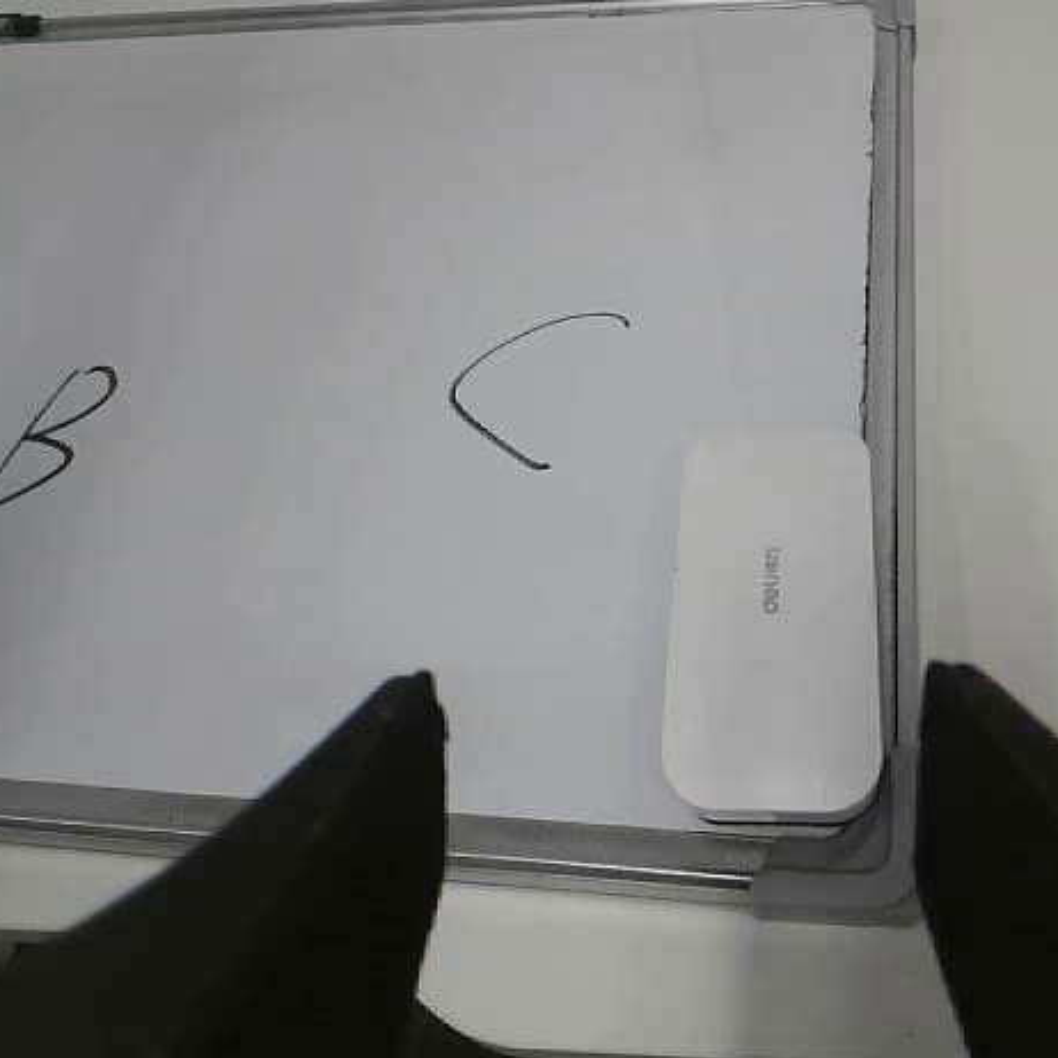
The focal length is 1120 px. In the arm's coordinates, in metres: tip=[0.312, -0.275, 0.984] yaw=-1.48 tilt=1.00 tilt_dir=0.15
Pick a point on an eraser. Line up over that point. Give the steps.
Eraser: pixel (775, 624)
Where the gripper would land: (740, 1039)
Error right in the image ≈ 0.016 m
Error up in the image ≈ 0.107 m
Image right, in the arm's axes = (cos(yaw), sin(yaw)) = (cos(-1.48), sin(-1.48)) = (0.091, -0.996)
Image up, in the arm's axes = (-sin(yaw), cos(yaw)) = (0.996, 0.091)
Move = error right · image right + error up · image up = 0.016 · (0.091, -0.996) + 0.107 · (0.996, 0.091) = (0.108, -0.006) m
New position = tip + move = (0.312, -0.275) + (0.108, -0.006) = (0.420, -0.281) m
Length of the move = √(0.108² + (-0.006)²) = 0.108 m
Lined up before the move (within 0.02 m)? 0.108 ≥ 0.02, so no
